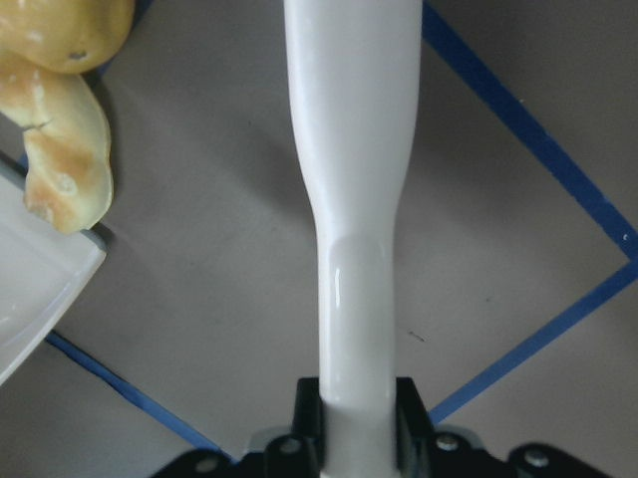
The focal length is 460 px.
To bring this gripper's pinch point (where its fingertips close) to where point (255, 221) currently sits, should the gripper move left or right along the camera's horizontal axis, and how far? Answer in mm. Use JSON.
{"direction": "left", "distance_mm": 43}

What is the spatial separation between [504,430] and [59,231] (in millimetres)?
255

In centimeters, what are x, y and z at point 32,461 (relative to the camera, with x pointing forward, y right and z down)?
(28.4, -18.2, 14.1)

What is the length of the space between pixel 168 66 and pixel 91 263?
0.11 metres

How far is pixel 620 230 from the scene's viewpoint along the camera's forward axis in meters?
0.21

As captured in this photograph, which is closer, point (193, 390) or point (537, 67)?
point (537, 67)

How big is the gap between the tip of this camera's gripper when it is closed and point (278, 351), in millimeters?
91

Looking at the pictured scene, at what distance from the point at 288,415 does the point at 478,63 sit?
203 mm

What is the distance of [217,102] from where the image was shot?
197 mm

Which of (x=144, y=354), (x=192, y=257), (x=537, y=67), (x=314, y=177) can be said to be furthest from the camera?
(x=144, y=354)

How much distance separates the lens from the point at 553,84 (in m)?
0.19

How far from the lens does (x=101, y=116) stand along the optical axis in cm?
19.2

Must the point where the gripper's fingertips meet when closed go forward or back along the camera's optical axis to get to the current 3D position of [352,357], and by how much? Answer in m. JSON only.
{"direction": "back", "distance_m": 0.024}

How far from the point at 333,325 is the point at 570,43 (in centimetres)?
14.6

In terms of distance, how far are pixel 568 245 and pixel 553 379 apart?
0.08m

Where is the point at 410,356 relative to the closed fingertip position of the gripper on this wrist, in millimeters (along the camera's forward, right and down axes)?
(80, 34, 3)

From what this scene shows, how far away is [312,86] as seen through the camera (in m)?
0.13

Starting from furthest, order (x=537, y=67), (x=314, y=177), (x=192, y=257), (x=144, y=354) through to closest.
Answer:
(x=144, y=354) > (x=192, y=257) > (x=537, y=67) > (x=314, y=177)

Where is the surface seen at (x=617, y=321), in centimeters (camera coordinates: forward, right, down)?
(22.5, 14.3, 4.2)

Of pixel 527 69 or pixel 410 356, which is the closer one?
pixel 527 69

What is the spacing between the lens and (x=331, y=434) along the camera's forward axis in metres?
0.14

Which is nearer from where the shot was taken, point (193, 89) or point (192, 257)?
point (193, 89)

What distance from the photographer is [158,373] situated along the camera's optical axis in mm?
254

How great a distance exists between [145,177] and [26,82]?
5.8cm

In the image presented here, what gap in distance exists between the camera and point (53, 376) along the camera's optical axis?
0.845 feet

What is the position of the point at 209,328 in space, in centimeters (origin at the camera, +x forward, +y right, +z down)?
(24.1, -6.0, 4.8)

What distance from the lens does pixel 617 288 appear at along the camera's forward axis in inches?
8.62
